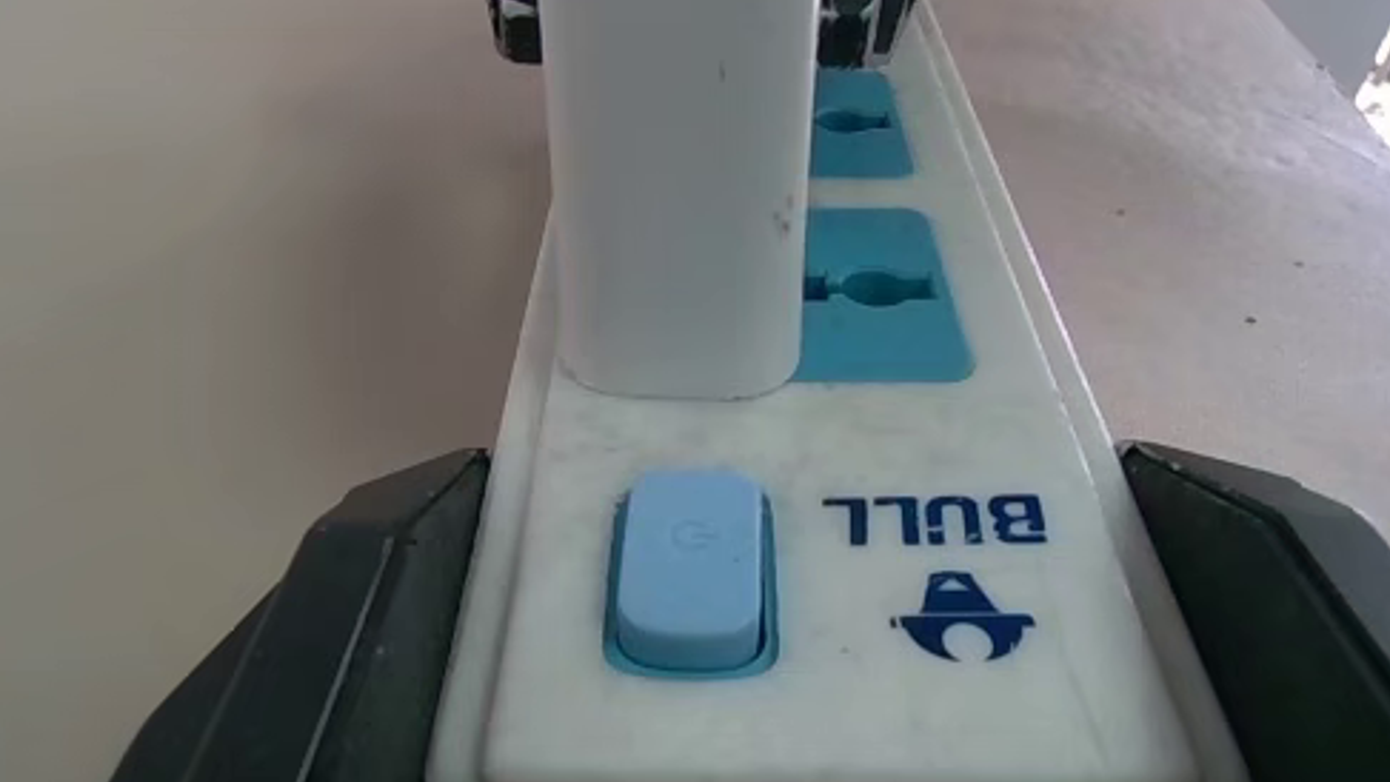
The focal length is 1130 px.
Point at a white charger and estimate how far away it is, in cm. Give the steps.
Location: (683, 87)
Edges: (546, 89), (812, 89)
Span in the image = 812 - 546 = 266 px
Physical span ≈ 2.1 cm
Depth = focal length × physical span / span in the image = 1130 × 2.1 / 266 = 8.9 cm
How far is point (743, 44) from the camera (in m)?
0.086
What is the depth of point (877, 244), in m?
0.129
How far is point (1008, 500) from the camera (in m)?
0.096
